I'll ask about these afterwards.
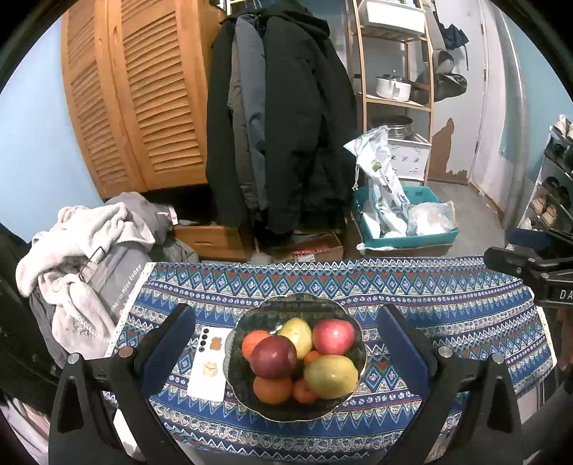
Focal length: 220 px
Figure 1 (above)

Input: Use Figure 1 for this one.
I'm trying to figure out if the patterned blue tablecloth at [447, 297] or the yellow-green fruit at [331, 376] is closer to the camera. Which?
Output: That would be the yellow-green fruit.
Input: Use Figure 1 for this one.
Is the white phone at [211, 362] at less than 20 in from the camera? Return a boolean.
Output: True
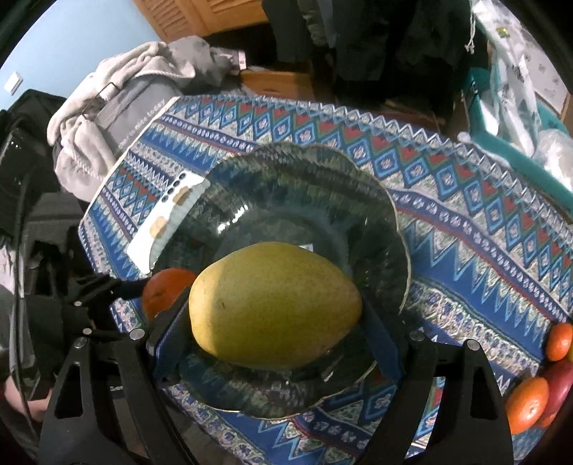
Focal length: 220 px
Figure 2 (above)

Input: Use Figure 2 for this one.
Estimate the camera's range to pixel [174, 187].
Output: Maybe 12.1 in.
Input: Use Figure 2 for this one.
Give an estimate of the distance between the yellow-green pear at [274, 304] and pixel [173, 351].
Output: It comes to 1.9 in.
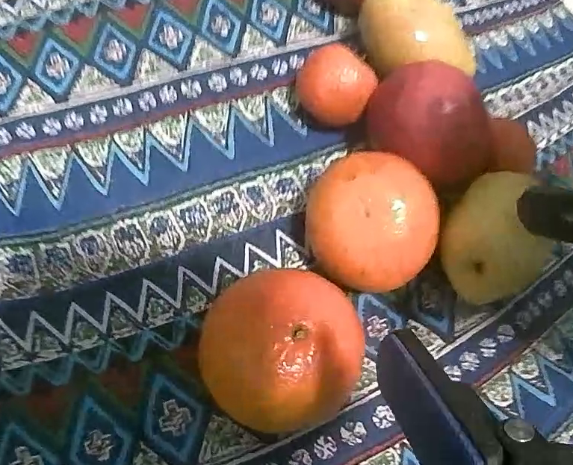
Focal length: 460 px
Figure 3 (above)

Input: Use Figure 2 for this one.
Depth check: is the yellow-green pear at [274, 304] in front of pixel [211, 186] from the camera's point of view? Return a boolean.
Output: True
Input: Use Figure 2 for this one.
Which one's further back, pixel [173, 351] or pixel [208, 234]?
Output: That's pixel [208, 234].
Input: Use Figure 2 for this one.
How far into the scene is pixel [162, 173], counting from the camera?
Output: Pixel [162, 173] sits about 13.5 in away.
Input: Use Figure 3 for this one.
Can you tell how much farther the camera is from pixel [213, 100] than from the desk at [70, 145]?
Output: Roughly 1.4 in farther from the camera.
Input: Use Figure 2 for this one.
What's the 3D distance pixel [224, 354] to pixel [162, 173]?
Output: roughly 13.9 in
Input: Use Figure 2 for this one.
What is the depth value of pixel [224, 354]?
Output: It's about 3.1 in away.
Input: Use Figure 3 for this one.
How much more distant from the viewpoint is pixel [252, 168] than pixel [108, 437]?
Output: 3.1 in more distance.
